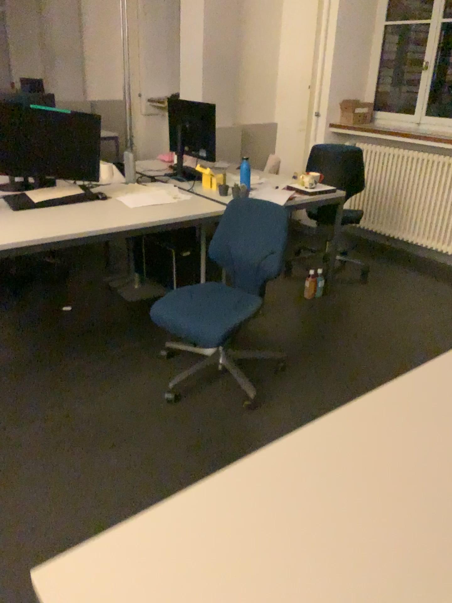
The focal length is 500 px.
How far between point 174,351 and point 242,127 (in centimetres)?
286

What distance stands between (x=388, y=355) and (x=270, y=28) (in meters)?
3.25

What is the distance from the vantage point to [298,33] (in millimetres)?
4324

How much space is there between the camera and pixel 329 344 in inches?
115

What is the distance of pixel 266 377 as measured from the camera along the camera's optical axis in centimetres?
257

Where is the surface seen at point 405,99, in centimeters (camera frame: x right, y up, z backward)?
(156, 170, -437)

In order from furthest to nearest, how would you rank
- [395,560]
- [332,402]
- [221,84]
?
[221,84]
[332,402]
[395,560]

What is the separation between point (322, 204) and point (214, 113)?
1.60 meters

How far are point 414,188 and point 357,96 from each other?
1014mm

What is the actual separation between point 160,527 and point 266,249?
1.70 m

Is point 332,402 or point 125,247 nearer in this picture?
point 332,402

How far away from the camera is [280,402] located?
2.38m

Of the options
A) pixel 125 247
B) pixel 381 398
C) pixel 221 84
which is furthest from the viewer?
pixel 221 84

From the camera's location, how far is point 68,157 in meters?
2.74

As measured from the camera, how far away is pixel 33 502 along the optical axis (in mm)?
1793

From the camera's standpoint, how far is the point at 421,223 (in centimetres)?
418

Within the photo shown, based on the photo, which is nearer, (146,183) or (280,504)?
(280,504)

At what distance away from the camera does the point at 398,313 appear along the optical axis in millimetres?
3291

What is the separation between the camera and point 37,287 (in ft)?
11.4

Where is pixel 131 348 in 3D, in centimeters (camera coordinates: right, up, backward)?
(-52, -30, -280)

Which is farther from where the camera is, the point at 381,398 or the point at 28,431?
the point at 28,431

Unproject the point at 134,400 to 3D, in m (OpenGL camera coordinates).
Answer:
(-0.43, -0.49, -2.36)

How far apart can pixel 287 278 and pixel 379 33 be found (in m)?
2.33
